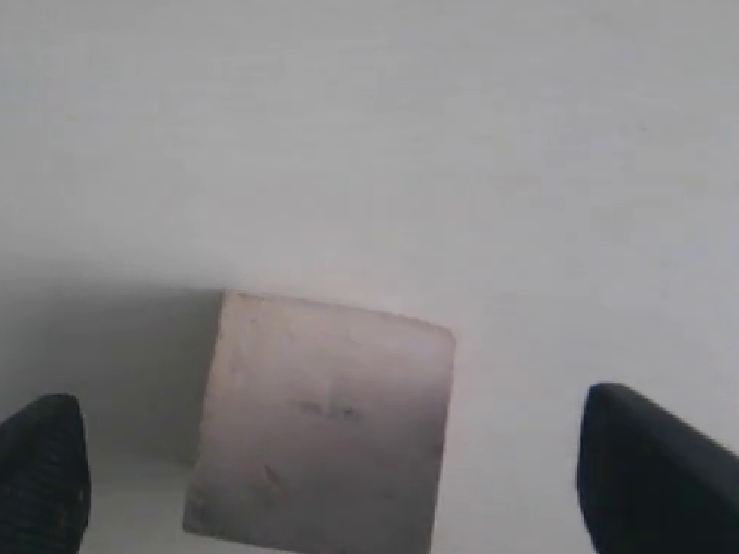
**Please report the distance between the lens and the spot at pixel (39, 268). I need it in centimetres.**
15.4 centimetres

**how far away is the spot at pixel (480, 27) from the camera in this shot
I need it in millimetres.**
166 millimetres

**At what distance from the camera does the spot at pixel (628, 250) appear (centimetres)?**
16.7 centimetres

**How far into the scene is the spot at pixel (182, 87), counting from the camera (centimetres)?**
15.9 centimetres

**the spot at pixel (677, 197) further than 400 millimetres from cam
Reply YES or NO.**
NO

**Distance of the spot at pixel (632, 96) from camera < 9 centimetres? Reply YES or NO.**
NO

